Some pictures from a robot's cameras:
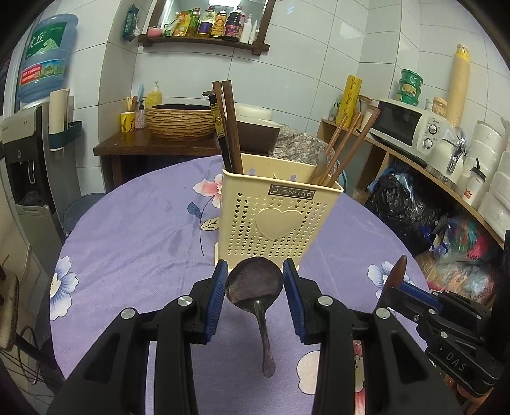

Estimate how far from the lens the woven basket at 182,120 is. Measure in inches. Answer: About 26.6 in
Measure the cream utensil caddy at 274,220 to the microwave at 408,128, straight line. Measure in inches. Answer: About 37.1 in
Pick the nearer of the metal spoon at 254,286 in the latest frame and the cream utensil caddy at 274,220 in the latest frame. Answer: The metal spoon
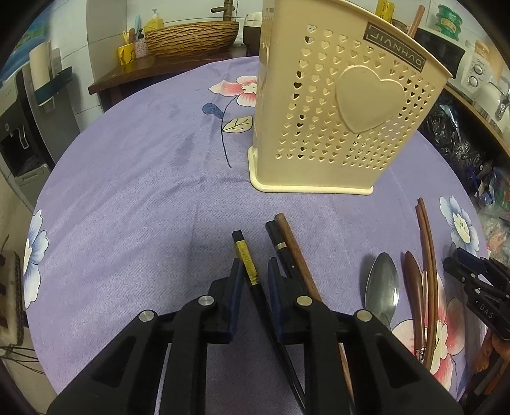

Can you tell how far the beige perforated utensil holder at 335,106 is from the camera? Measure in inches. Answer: About 4.0 in
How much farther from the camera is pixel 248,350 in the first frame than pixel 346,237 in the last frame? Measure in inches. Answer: 1.3 in
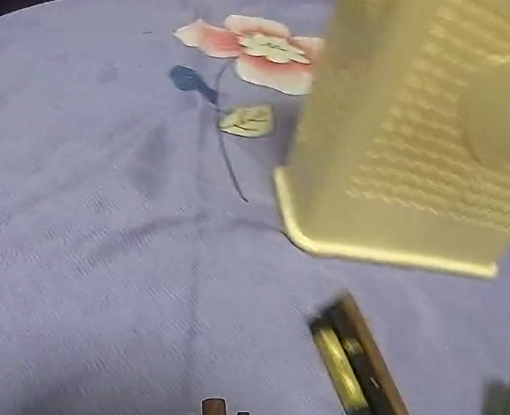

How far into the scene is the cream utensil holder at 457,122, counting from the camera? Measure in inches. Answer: About 6.6 in
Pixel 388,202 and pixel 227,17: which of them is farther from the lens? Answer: Pixel 227,17
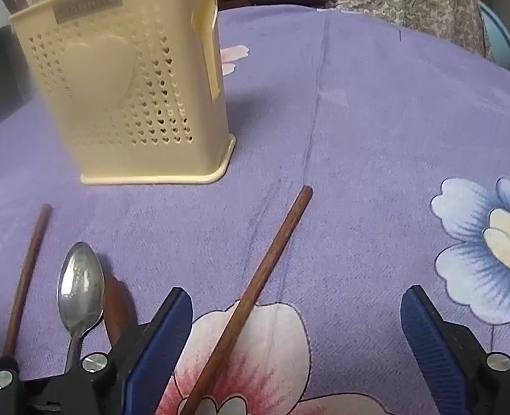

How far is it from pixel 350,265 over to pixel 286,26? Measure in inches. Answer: About 17.2 in
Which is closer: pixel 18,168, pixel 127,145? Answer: Pixel 127,145
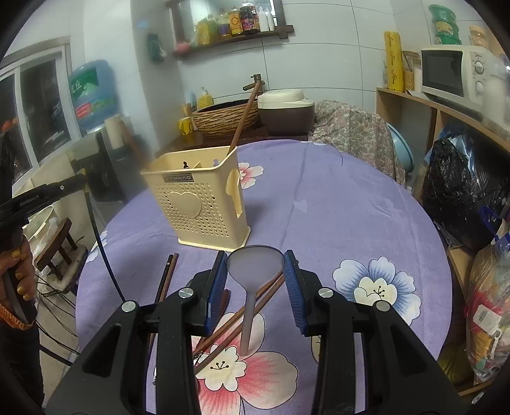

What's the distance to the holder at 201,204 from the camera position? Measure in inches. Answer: About 10.4 in
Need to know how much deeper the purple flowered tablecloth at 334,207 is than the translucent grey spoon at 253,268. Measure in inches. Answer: About 9.3 in
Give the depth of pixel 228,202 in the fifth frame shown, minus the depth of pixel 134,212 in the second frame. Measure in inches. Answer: 4.7 in
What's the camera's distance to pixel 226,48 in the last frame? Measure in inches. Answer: About 36.4 in
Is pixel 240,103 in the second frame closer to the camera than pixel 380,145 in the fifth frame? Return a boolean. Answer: True
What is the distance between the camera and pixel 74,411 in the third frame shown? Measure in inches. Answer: About 5.0 in
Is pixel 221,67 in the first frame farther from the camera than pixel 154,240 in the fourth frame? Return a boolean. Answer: True
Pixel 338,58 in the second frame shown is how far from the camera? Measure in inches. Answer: About 2.9 in
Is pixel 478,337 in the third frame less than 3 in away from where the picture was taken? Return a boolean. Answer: False
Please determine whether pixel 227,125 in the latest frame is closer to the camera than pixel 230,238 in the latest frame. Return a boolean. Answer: False
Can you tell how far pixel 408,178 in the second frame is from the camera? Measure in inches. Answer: About 8.4 in
